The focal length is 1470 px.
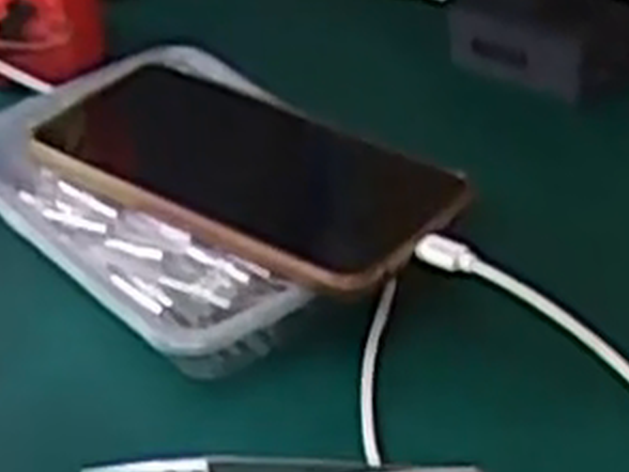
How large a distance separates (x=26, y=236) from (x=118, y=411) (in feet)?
0.281

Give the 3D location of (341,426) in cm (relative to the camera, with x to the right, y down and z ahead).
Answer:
(0.9, 6.5, 49.9)

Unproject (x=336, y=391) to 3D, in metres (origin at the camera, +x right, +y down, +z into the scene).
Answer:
(0.008, 0.054, 0.508)

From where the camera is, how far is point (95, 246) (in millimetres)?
534

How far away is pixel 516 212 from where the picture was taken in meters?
0.673

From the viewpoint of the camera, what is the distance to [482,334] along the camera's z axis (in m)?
0.498

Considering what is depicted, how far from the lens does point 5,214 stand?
552 mm

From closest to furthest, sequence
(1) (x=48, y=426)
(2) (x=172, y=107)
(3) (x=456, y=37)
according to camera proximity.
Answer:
(1) (x=48, y=426)
(2) (x=172, y=107)
(3) (x=456, y=37)

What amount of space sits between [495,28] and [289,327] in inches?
8.53

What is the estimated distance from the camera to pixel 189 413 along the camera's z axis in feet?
1.623

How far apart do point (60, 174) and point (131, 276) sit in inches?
2.61

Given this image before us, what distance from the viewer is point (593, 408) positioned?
490mm

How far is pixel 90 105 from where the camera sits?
24.24 inches

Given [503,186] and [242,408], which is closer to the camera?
[242,408]

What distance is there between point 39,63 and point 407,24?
181mm

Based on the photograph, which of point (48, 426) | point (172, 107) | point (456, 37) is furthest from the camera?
point (456, 37)

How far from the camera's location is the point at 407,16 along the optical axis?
2.370ft

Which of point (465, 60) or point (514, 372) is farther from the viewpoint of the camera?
point (465, 60)

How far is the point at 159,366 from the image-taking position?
0.503 meters

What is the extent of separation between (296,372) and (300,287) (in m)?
0.034

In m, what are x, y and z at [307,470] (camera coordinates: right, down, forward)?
(-0.002, 0.073, 0.460)

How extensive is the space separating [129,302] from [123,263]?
0.022 meters

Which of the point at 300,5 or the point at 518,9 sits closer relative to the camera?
the point at 518,9
